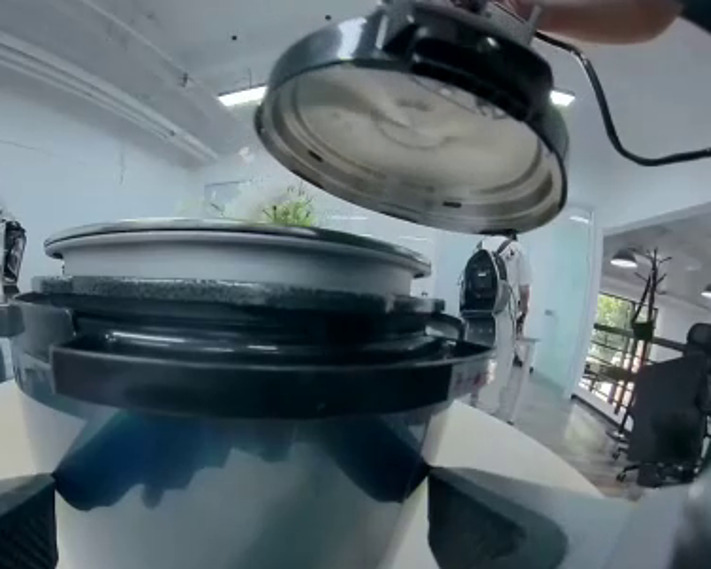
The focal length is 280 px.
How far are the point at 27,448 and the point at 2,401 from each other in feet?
0.609

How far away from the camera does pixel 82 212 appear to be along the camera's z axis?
7.044 ft

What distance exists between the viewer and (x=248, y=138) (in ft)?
13.277

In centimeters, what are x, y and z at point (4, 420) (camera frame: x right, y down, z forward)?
(-48.9, 17.6, 17.0)

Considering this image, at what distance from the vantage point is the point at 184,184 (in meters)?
3.870

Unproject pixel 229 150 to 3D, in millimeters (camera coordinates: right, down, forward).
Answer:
(-1805, -2184, 4079)

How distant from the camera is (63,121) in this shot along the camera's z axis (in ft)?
5.958

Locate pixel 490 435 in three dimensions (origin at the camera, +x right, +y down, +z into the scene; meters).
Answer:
(0.259, 0.255, 0.478)

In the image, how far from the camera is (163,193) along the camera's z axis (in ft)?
11.267

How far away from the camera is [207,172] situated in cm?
412.1

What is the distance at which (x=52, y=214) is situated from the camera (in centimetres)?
178.2

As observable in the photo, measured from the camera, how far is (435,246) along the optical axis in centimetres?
385.8

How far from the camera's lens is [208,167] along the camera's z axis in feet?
13.495
